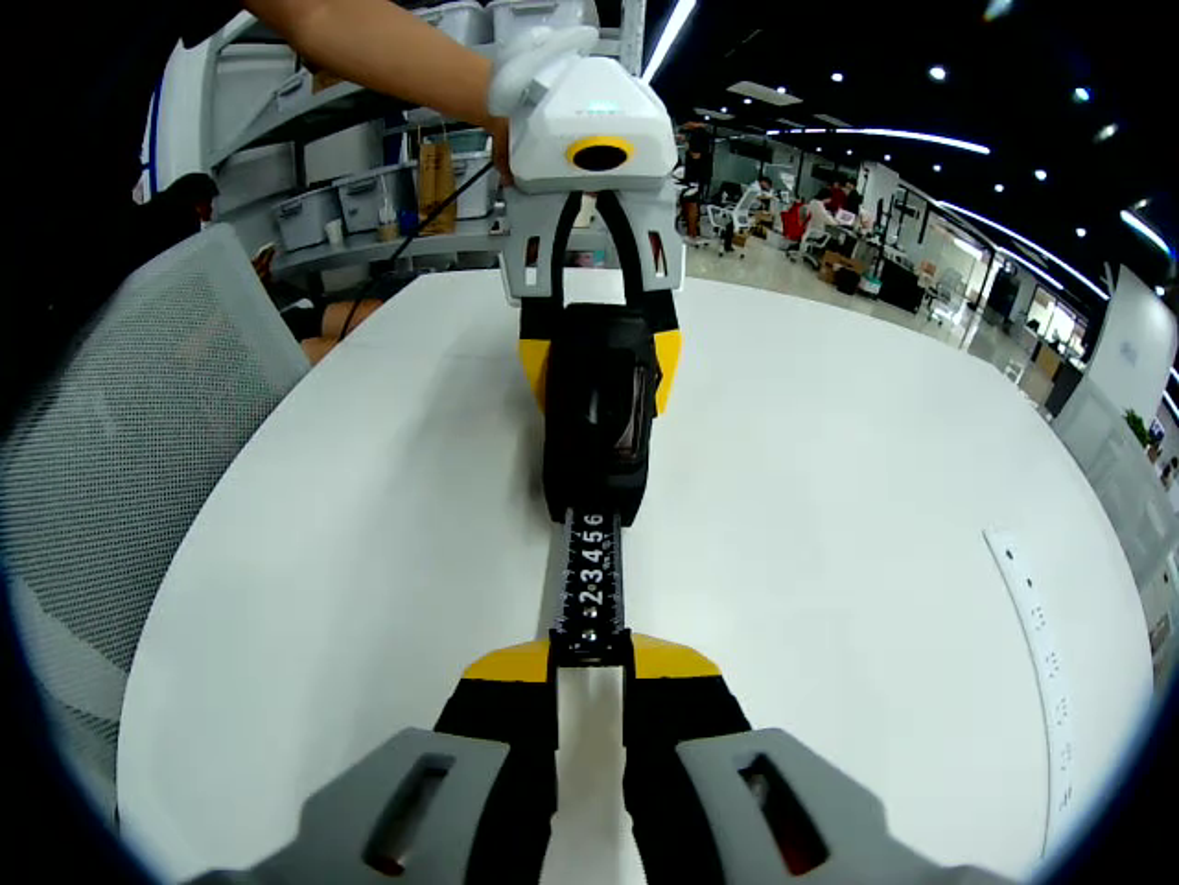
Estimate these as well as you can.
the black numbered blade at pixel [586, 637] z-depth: 0.114m.
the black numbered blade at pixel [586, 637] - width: 0.021m.
